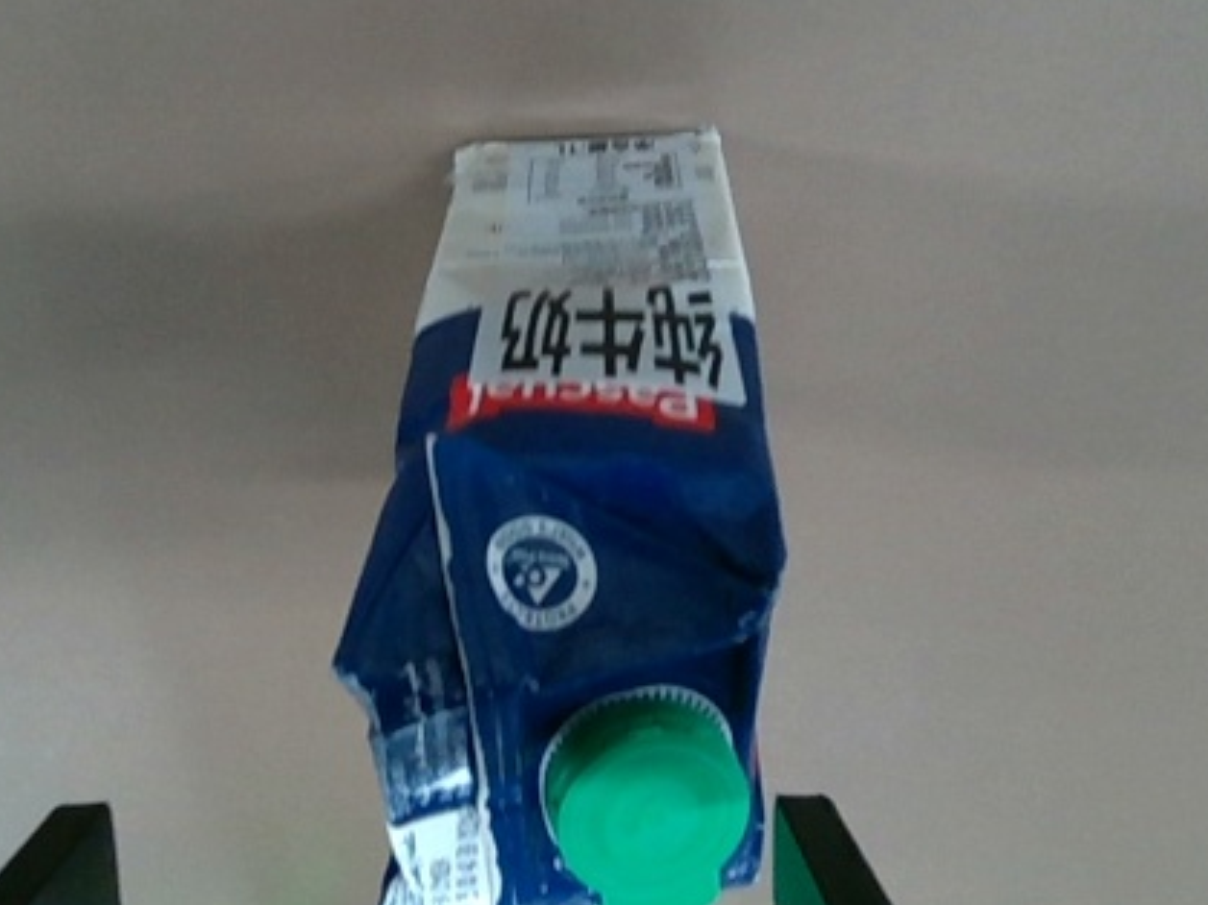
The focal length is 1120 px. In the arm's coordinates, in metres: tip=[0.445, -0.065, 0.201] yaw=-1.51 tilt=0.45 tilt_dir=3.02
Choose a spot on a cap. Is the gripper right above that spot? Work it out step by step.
Cap: pixel (644, 779)
Going straight down, the gripper lands at: (448, 797)
Gap right in the picture ≈ 0.028 m
Gap up in the picture ≈ 0.004 m
Picture right, in the arm's axes = (cos(yaw), sin(yaw)) = (cos(-1.51), sin(-1.51)) = (0.061, -0.998)
Picture up, in the arm's axes = (-sin(yaw), cos(yaw)) = (0.998, 0.061)
Move = gap right × picture right + gap up × picture up = 0.028 × (0.061, -0.998) + 0.004 × (0.998, 0.061) = (0.006, -0.028) m
Goal = tip + move = (0.445, -0.065) + (0.006, -0.028) = (0.451, -0.093) m
Length of the move = √(0.006² + (-0.028)²) = 0.029 m
Lined up (within 0.02 m)? 0.029 ≥ 0.02, so no
